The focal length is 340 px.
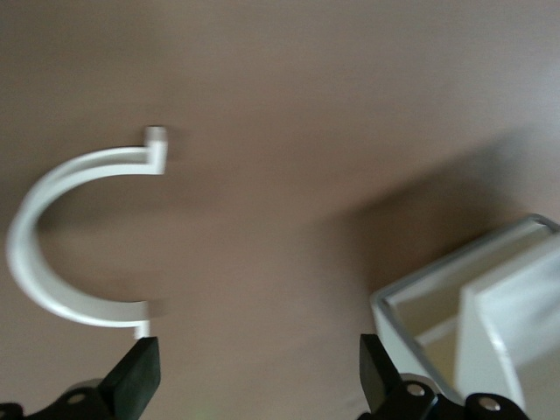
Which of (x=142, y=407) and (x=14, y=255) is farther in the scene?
(x=14, y=255)

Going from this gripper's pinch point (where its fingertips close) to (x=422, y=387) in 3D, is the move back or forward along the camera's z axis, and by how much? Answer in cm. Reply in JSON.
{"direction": "back", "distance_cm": 6.1}

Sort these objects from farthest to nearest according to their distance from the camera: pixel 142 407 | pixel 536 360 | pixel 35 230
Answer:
pixel 536 360
pixel 35 230
pixel 142 407

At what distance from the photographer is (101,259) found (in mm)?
283

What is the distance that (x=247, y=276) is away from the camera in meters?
0.356

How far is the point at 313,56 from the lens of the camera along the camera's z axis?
255mm

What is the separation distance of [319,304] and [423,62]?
291 mm

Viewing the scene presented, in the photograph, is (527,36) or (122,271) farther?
(527,36)

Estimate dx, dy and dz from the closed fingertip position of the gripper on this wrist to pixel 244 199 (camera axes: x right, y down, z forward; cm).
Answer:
(-2.4, -7.5, 13.8)

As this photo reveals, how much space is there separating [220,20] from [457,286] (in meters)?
0.448

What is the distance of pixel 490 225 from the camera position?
47.9 cm

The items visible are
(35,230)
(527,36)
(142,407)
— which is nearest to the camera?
(142,407)

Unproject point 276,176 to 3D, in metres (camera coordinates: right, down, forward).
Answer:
(-0.006, -0.033, 0.302)

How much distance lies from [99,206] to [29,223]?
0.148ft

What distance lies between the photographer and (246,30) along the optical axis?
0.228 meters

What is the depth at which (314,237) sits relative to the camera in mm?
362

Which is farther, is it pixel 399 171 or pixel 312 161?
pixel 399 171

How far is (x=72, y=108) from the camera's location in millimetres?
216

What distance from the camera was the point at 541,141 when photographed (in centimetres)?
41.5

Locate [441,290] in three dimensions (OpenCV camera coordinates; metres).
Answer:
(0.221, 0.106, 0.470)

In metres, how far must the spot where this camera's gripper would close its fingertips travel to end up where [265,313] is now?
0.243

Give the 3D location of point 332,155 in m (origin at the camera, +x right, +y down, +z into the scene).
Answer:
(0.045, -0.054, 0.312)

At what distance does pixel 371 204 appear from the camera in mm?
366

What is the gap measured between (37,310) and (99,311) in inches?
1.90

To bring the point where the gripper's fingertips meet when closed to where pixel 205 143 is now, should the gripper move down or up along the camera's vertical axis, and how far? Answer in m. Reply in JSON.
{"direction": "up", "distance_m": 0.116}

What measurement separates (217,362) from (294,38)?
0.366m
